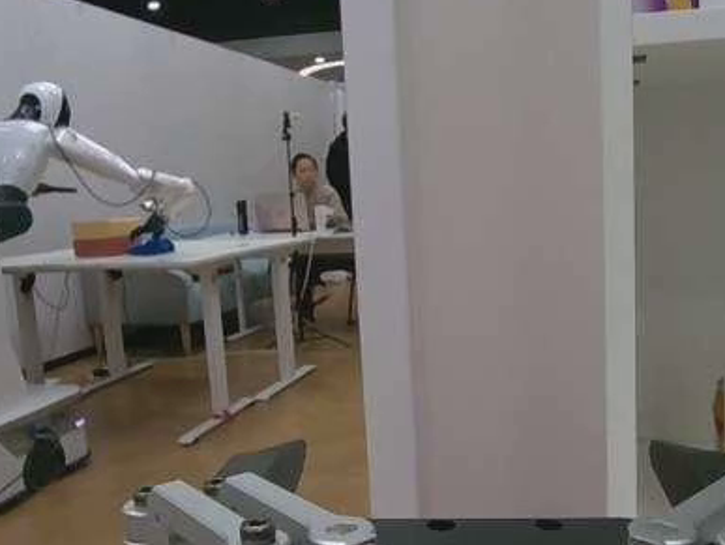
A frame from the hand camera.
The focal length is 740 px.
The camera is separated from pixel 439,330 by 2.4 feet.
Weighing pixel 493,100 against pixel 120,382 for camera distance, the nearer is pixel 493,100.
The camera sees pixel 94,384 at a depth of 13.0 feet.
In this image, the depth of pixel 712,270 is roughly 2.1 feet.
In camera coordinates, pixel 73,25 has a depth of 16.3 feet.
